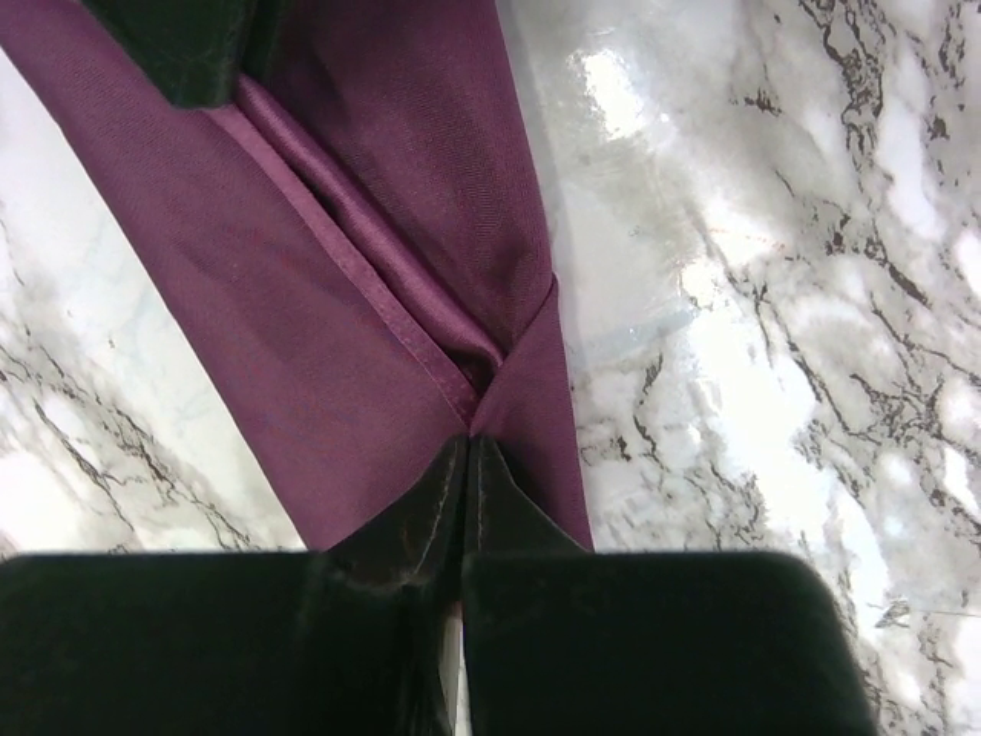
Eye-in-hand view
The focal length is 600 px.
Tell me the distance between the camera and the cloth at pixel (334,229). No need to be exact.
6 in.

Does the end effector need a leftward or rightward shift to align with the cloth?
Left.

